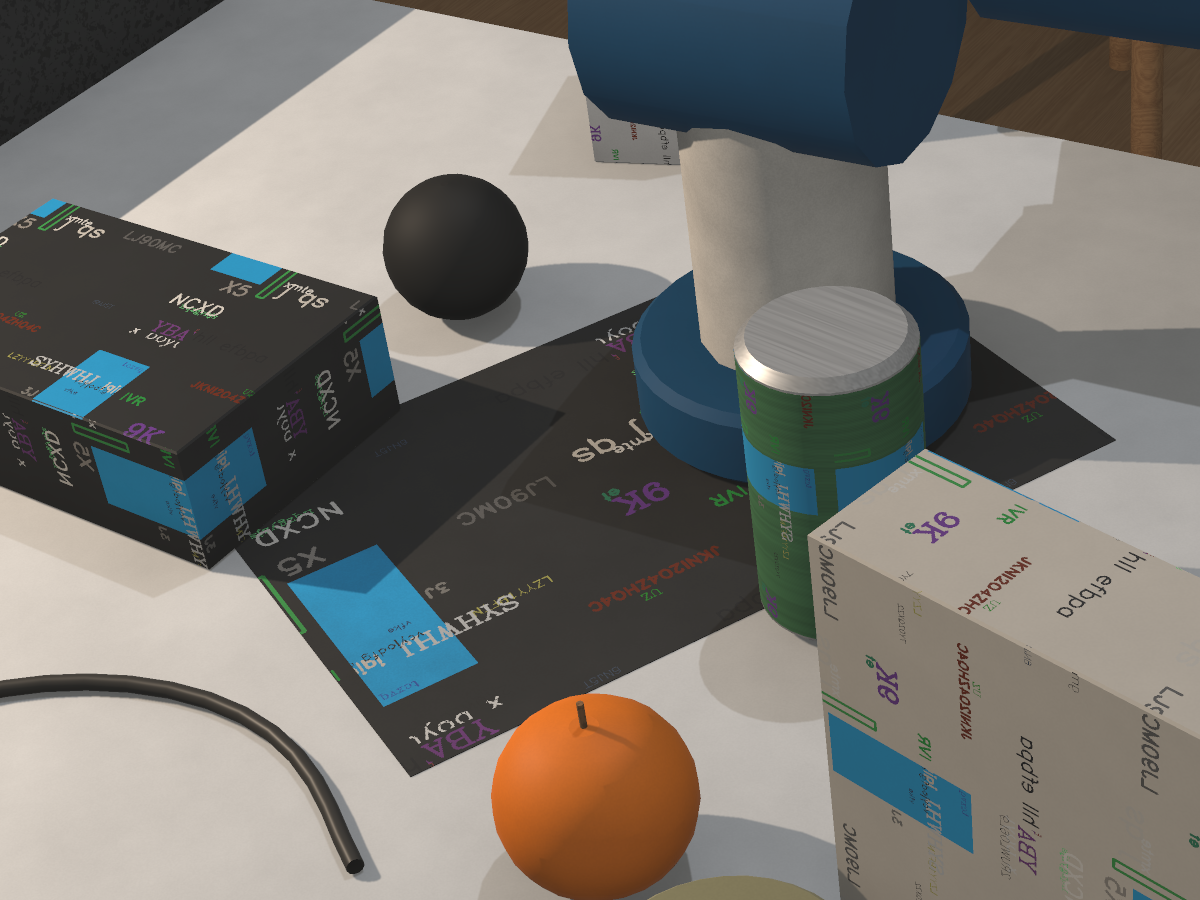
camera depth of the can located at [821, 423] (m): 0.836
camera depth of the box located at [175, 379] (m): 0.992
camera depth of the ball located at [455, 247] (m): 1.069
